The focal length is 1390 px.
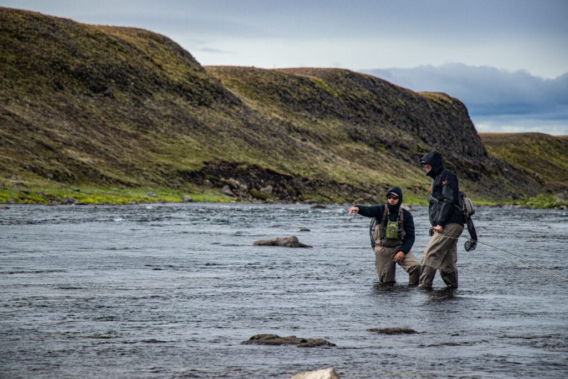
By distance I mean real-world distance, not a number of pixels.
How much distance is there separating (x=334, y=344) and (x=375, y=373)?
2662 mm

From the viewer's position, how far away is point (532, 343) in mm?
17453

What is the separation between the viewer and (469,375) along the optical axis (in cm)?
1430

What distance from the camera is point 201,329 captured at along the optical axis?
18.8 meters

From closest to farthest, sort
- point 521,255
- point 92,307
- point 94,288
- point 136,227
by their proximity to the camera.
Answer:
point 92,307 → point 94,288 → point 521,255 → point 136,227

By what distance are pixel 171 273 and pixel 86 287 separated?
17.1 feet

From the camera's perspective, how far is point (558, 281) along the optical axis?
2962 cm

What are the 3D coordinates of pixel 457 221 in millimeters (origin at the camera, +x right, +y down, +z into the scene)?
(3288, 608, 26312)

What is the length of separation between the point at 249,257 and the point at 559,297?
14635mm

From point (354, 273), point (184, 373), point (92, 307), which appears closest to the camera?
point (184, 373)

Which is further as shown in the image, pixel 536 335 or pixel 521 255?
pixel 521 255

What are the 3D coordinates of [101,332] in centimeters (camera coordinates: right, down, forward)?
(-239, 186, 1817)

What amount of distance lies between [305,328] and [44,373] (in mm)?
5647

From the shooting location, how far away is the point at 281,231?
61.9 m

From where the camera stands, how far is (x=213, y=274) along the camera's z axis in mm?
30828

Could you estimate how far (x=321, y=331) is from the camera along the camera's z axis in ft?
61.8

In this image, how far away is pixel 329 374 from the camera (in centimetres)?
1197

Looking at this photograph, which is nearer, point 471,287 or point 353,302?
point 353,302

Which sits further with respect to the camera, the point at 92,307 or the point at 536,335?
the point at 92,307

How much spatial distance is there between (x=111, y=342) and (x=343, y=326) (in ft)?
12.6

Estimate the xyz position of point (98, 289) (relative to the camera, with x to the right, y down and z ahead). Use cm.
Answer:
(-340, 184, 2552)

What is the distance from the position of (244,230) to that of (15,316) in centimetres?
4226

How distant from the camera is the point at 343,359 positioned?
612 inches
